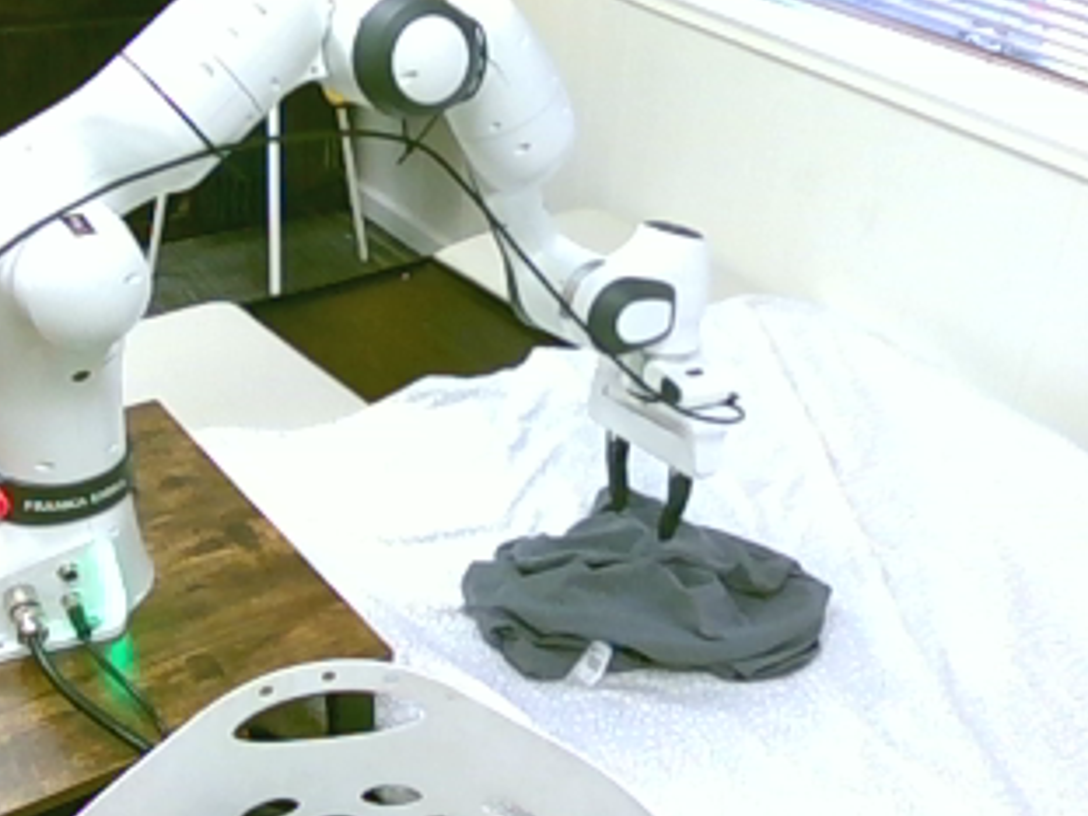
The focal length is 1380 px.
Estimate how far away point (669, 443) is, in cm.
148.3
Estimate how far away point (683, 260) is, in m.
1.42
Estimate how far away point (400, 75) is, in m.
1.07
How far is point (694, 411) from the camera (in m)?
1.44
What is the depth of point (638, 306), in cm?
137.5
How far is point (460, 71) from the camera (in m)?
1.09
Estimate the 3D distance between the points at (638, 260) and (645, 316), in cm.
5.9
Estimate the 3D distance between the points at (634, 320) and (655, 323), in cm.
2.8
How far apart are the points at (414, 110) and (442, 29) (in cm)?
6.6
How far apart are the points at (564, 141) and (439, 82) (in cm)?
18.9
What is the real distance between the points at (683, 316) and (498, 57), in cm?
38.2
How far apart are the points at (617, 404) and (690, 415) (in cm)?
13.3
